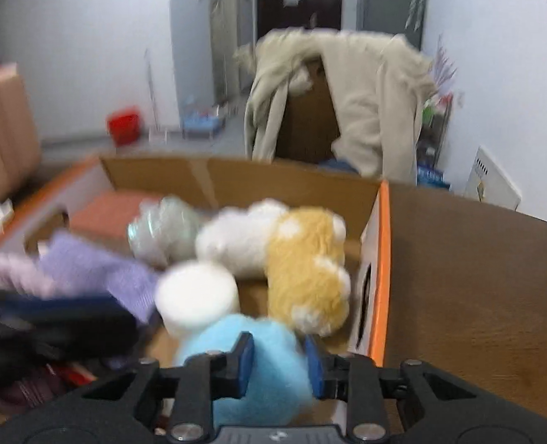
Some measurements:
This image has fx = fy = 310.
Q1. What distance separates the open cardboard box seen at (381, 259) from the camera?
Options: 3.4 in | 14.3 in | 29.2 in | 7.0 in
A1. 7.0 in

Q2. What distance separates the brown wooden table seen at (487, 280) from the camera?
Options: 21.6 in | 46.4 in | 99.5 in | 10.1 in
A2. 10.1 in

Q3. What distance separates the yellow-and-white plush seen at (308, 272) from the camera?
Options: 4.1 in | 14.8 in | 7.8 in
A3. 7.8 in

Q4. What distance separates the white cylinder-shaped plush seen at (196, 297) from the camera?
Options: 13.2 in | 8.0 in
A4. 8.0 in

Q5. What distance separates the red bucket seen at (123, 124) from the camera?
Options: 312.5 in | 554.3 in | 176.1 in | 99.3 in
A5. 99.3 in

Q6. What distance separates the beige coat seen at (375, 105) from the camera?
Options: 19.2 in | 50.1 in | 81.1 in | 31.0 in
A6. 31.0 in

